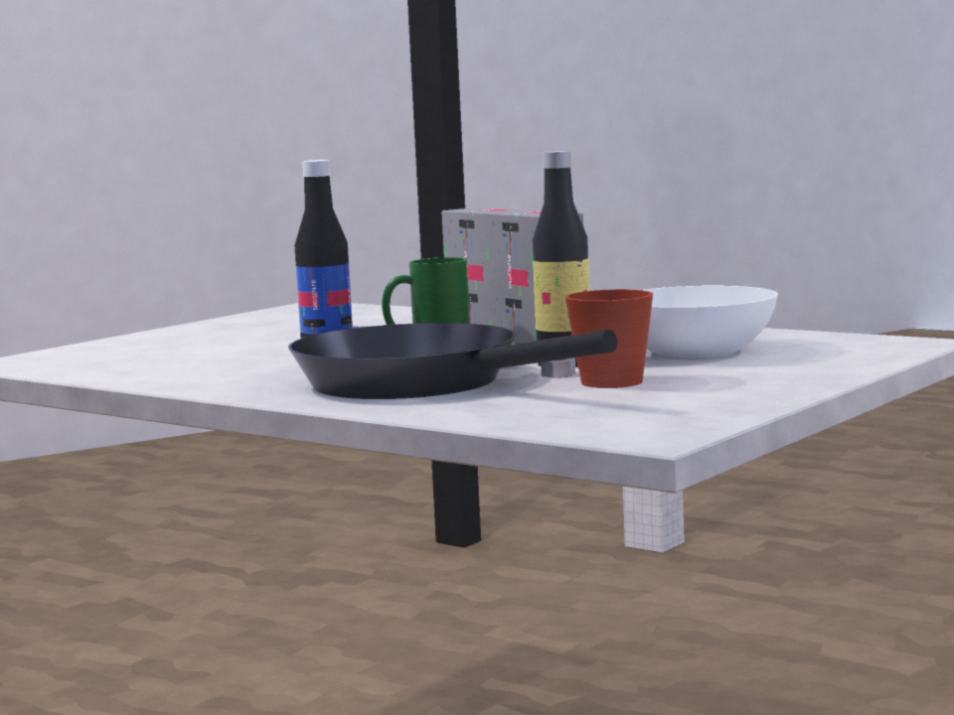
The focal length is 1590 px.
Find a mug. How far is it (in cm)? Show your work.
Pixel: (433, 291)
Opposite edges: (425, 258), (425, 322)
Apparent span = 322 − 258 = 64 px
True span ≈ 7.3 cm
Distance from the camera = focal length × true span ÷ apparent span = 1590 × 7.3 ÷ 64 = 181.4 cm
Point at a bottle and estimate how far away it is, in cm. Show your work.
Pixel: (321, 258)
Opposite edges: (315, 160), (326, 330)
Apparent span = √((326 − 315)² + (330 − 160)²) = 170 px
True span ≈ 18.9 cm
Distance from the camera = focal length × true span ÷ apparent span = 1590 × 18.9 ÷ 170 = 176.8 cm
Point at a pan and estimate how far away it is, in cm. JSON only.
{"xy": [426, 368], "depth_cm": 156.9}
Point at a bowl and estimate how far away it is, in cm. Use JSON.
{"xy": [707, 323], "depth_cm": 167.9}
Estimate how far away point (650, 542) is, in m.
3.421
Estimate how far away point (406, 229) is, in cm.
516.5
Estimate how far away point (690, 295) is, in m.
1.845
